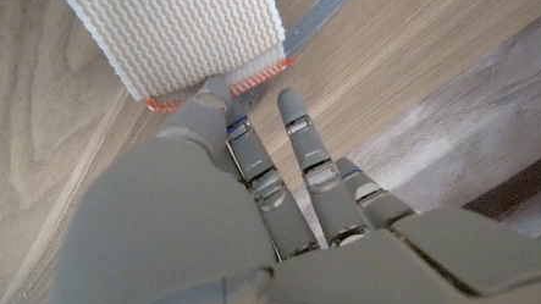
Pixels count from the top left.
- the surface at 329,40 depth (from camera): 19.4 centimetres
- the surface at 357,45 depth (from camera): 21.3 centimetres
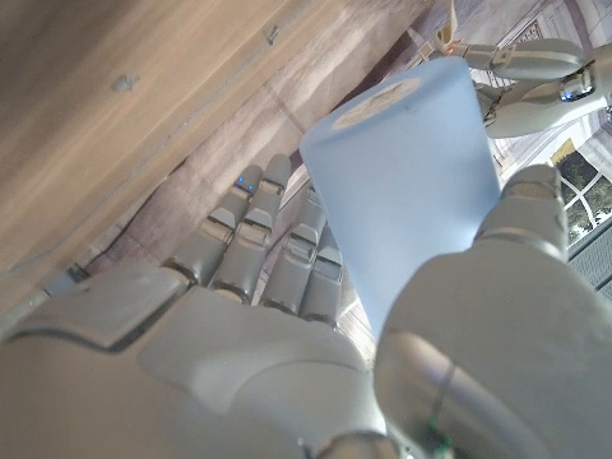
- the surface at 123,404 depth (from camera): 4.7 centimetres
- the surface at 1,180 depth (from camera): 17.2 centimetres
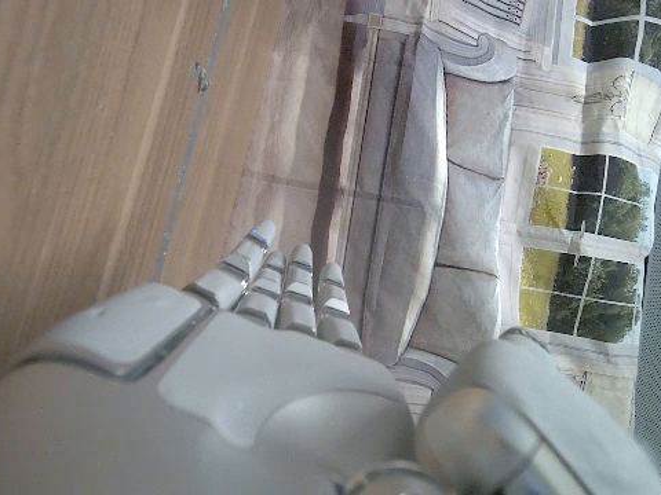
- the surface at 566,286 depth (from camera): 63.5 centimetres
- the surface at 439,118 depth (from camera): 60.5 centimetres
